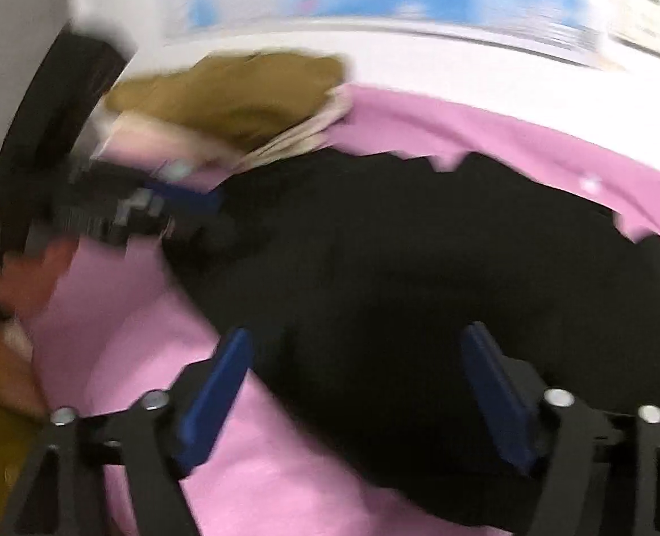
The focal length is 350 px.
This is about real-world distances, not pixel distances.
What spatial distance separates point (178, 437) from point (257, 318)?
0.13 metres

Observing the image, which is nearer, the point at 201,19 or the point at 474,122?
the point at 474,122

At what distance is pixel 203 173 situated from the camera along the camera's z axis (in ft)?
1.30

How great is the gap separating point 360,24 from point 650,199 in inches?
18.43

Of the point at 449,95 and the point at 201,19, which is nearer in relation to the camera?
the point at 449,95

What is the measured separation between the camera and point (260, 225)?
253 millimetres

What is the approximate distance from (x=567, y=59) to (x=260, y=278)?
41.1 centimetres

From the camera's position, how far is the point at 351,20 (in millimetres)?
423

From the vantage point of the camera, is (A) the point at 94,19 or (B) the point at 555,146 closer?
(B) the point at 555,146

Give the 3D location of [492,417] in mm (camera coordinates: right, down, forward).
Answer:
(44, 42, 83)

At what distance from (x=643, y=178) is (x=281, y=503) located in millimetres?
483

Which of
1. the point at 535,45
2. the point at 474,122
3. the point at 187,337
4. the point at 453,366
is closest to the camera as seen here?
the point at 453,366

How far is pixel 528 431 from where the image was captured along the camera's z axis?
2.44 inches

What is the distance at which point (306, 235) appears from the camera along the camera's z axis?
0.24 metres

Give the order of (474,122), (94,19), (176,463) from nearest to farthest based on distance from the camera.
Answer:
(176,463), (474,122), (94,19)

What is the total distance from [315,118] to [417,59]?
169 mm

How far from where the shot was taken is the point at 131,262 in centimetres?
28.9

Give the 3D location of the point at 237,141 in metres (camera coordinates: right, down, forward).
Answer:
(-0.119, -0.157, 0.409)

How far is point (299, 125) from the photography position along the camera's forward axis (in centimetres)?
42.1

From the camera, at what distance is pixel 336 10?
16.70 inches

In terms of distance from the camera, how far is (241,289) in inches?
8.43

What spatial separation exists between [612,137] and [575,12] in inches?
6.60

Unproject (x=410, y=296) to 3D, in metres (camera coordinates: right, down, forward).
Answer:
(0.045, 0.016, 0.193)
